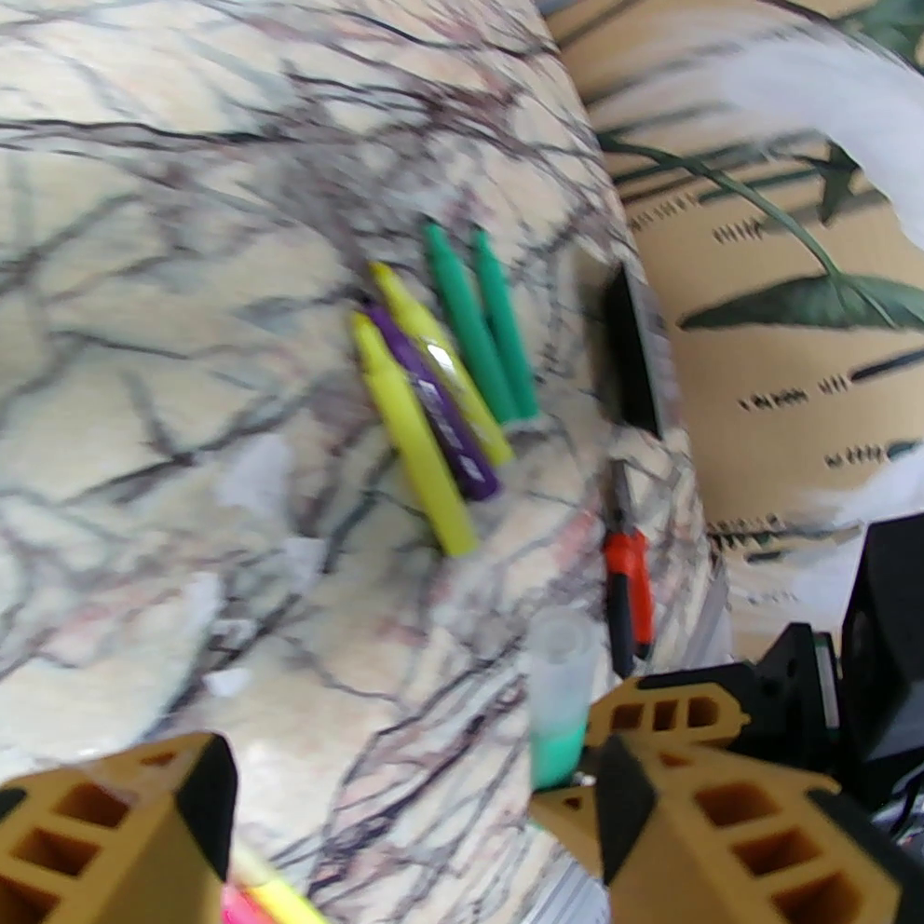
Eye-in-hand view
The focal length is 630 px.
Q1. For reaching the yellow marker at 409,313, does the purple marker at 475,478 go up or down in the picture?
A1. Up

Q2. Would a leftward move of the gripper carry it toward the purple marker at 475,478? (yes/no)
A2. No

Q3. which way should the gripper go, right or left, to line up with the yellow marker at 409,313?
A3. Right

